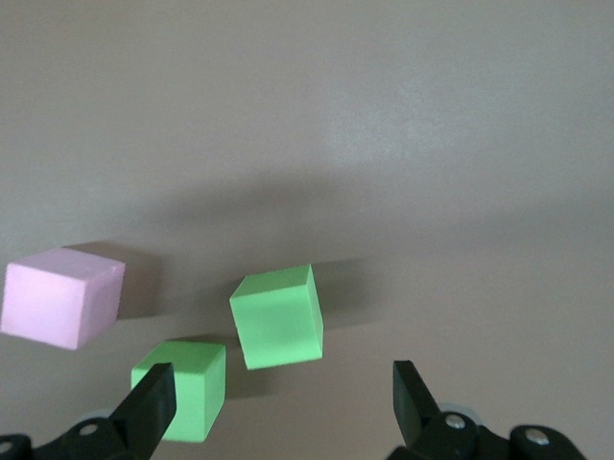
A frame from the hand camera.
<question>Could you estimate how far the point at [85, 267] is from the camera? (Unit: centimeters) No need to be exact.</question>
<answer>Maybe 31 cm.</answer>
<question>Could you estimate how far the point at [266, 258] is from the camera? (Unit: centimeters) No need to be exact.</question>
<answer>It's about 33 cm away.</answer>
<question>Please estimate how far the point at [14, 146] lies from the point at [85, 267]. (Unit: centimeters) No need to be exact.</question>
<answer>Best guess: 13 cm.</answer>
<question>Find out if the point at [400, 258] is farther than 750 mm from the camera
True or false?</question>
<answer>False.</answer>
